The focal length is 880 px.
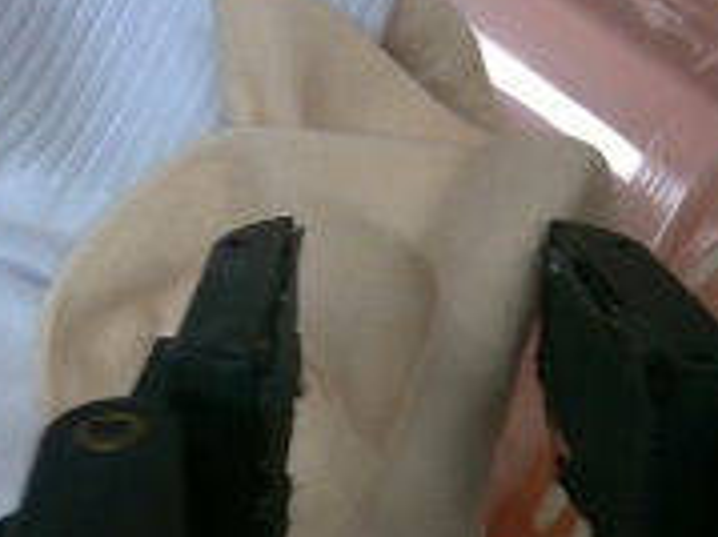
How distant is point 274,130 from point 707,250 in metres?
0.075

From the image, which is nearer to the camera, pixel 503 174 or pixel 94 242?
pixel 503 174

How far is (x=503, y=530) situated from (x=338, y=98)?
2.94 inches

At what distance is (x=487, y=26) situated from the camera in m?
0.163

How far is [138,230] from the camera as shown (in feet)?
0.422

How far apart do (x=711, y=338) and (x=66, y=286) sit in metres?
0.088

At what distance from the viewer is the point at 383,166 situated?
4.01 inches

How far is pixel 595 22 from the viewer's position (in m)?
0.164

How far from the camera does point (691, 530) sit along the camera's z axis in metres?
0.073

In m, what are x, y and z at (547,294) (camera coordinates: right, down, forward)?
(0.020, 0.003, 0.093)

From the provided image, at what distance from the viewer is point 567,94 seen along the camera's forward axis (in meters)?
0.163

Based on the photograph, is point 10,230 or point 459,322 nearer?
point 459,322

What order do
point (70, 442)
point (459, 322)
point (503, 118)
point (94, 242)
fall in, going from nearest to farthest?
point (70, 442) → point (459, 322) → point (94, 242) → point (503, 118)

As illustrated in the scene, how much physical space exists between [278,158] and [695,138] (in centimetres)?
8.9

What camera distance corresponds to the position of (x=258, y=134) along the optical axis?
12.4 centimetres

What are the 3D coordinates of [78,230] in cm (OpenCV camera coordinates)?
(-4.2, -0.6, 12.9)

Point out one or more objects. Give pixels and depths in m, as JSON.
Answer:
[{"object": "beige sock", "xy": [379, 158], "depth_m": 0.102}]

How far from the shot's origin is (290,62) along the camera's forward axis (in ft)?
0.414
